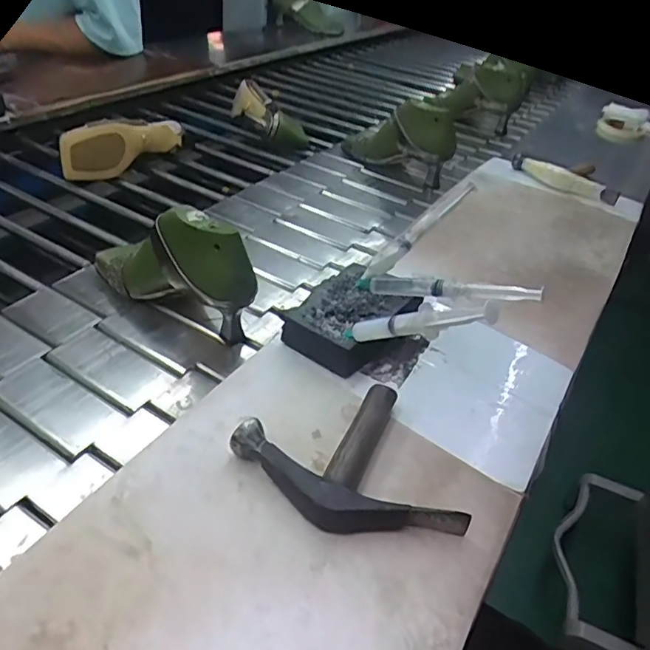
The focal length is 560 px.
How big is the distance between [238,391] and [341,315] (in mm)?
118

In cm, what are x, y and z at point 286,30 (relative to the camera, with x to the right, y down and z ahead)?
(-13.0, -98.8, 189.5)

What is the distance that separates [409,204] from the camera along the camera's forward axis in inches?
36.43

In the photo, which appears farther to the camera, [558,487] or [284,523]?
[558,487]

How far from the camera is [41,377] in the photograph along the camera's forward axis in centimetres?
54.1

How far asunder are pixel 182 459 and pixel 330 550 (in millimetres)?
127

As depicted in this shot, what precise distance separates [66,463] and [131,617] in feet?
0.606

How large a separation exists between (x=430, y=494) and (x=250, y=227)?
504 mm

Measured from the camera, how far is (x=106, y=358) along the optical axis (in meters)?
0.566

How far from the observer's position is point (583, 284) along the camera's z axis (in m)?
0.683

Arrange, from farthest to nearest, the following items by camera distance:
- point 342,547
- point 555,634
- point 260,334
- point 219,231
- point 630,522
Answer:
point 630,522 > point 555,634 > point 260,334 > point 219,231 > point 342,547

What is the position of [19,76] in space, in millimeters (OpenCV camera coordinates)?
(-594, -483, 1098)

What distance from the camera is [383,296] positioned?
54.8cm

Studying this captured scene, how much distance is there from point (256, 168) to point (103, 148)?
0.262m

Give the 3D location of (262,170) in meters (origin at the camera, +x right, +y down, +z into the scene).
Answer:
(-0.110, -0.272, 0.996)

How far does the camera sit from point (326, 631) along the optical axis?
13.01 inches

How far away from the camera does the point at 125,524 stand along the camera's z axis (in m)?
0.369

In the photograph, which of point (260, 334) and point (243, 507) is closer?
point (243, 507)

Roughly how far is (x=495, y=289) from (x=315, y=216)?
43.0 cm

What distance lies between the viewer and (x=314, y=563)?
360 millimetres

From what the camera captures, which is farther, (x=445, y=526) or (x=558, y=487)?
(x=558, y=487)

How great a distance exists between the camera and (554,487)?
1254mm

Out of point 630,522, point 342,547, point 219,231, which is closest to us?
point 342,547
